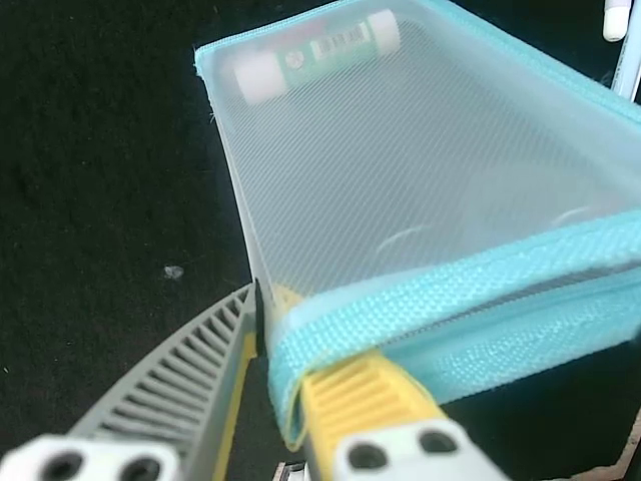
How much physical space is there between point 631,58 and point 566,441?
22.5 centimetres

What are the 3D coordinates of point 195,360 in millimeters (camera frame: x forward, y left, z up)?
(100, 27, -26)

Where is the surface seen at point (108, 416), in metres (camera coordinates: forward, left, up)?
(0.082, 0.038, -0.031)

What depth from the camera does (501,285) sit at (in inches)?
3.91

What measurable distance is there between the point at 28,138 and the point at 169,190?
0.381ft

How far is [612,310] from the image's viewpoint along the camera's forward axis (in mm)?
117

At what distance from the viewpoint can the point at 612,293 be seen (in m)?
0.117

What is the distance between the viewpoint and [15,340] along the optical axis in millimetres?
321

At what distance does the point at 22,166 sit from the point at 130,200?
0.089m

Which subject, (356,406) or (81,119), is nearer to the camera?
(356,406)

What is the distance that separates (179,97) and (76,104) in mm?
78

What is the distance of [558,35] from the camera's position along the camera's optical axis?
27.1cm

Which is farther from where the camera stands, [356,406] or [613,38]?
[613,38]

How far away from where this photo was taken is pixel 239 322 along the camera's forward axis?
0.374 ft

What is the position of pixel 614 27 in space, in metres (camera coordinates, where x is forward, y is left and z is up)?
(0.262, -0.171, 0.126)

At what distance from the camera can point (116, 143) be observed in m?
0.314

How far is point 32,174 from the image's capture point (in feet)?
1.061

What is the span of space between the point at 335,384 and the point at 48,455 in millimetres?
52

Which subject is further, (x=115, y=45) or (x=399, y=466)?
(x=115, y=45)

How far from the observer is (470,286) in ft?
0.326

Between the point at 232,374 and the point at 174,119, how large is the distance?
0.248m
